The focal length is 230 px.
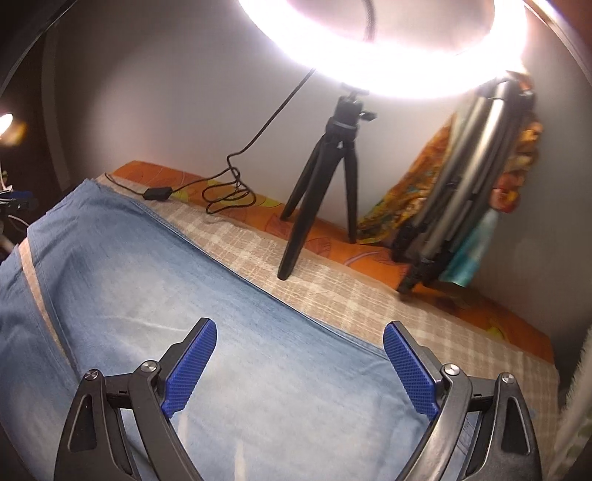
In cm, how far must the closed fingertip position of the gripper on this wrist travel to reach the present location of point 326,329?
10.0

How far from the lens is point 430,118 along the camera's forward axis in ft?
0.607

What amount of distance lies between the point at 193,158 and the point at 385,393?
0.432m

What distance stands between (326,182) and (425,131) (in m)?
0.136

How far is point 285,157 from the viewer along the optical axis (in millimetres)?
290

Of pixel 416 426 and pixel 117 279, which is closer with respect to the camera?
pixel 416 426

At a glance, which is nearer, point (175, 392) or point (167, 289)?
point (175, 392)

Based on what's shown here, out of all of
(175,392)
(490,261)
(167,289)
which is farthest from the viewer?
(490,261)

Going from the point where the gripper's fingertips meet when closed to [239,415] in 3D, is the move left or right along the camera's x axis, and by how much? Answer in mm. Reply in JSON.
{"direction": "left", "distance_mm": 48}

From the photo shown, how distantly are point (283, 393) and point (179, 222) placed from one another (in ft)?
0.843

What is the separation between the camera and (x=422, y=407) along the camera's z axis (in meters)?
0.061

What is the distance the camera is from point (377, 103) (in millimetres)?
195

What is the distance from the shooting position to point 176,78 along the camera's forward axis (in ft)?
0.797

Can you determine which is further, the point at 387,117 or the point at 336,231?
the point at 336,231

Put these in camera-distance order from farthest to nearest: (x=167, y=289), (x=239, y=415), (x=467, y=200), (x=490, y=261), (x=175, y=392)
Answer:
(x=490, y=261) → (x=167, y=289) → (x=467, y=200) → (x=239, y=415) → (x=175, y=392)

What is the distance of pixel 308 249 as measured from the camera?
0.975 feet

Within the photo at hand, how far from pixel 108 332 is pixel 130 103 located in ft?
1.427

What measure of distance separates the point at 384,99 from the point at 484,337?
0.343 meters

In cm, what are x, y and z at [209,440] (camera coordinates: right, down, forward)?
(-7.0, 14.8, 12.7)

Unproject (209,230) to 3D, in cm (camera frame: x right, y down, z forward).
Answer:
(-11.6, -3.3, 28.9)

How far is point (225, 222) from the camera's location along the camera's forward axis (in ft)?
0.996

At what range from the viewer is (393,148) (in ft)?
0.752

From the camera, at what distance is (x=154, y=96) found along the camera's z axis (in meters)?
0.273

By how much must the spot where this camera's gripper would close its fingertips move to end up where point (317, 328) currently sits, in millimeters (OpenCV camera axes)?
(19, 37, 89)

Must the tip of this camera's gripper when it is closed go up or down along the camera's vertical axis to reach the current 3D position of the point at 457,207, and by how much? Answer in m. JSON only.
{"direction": "up", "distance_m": 0.084}

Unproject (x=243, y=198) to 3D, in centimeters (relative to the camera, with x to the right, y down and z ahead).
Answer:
(-8.5, -9.1, 35.0)

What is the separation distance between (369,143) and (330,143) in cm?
7.4
